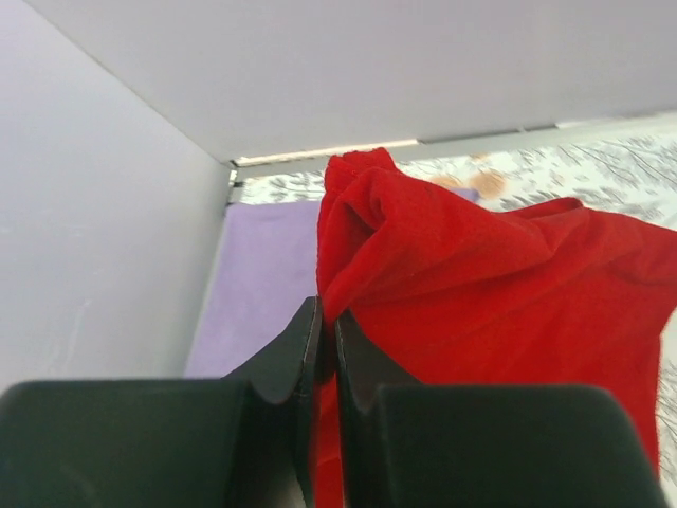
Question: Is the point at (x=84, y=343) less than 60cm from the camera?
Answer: Yes.

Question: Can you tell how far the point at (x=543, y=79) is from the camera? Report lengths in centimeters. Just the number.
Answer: 32.8

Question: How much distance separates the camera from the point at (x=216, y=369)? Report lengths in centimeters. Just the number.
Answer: 39.3

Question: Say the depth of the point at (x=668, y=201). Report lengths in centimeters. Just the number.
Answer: 29.9

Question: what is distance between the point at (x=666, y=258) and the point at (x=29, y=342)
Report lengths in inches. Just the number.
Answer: 17.6

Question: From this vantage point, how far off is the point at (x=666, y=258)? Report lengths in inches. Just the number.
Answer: 9.1

